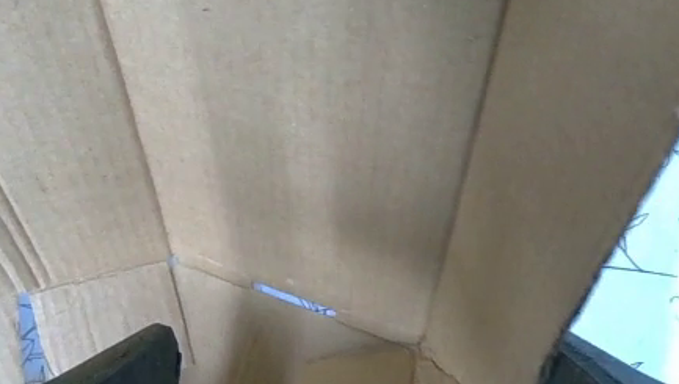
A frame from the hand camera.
**Determine whether point column 676, row 348 or point column 165, row 340 is closer to the camera.**
point column 165, row 340

**Find the distance between point column 532, row 345 and the camera.**
13 centimeters

**From where this photo was taken, how far away is point column 571, row 355?**
12 centimeters

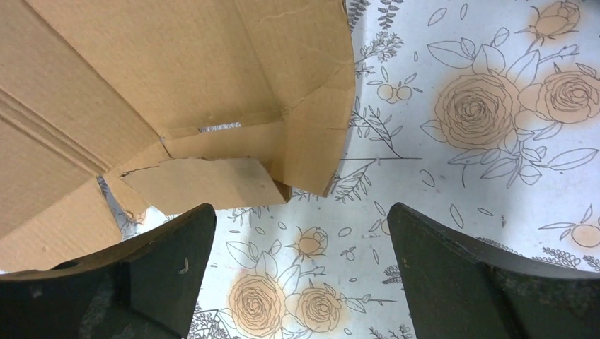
**Determine whether point column 149, row 203 or point column 458, row 79 is closer to the camera.**
point column 458, row 79

**Find the distance between point column 540, row 29 and the camera.**
15 centimeters

**From where this photo was taken, how far away is point column 457, row 61?**
17 centimeters

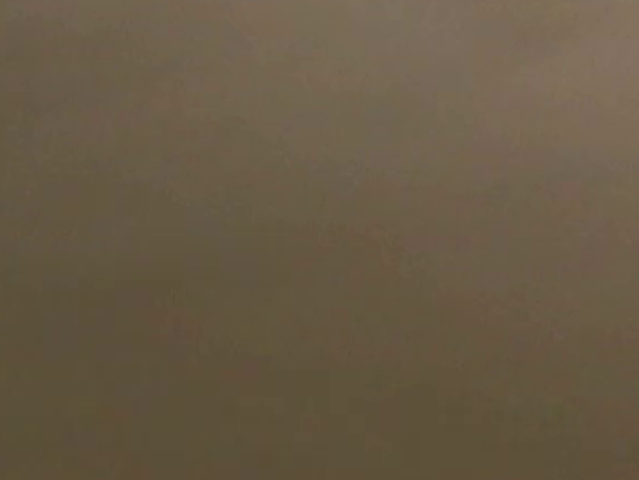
**Find the distance between point column 519, row 200 and the camera.**
21 centimeters

**From where this photo was taken, how far away is point column 451, row 3?**
22 centimeters

